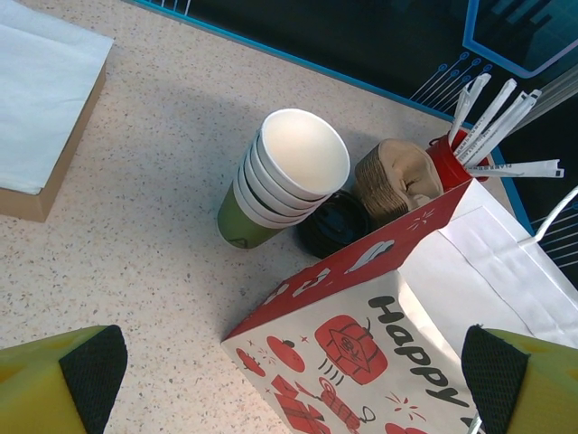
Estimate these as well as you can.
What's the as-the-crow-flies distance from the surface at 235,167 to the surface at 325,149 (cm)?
17.6 cm

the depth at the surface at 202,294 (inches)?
15.1 in

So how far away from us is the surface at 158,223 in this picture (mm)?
394 mm

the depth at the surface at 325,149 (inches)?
13.2 in

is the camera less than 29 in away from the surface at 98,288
yes

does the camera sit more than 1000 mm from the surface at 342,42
no

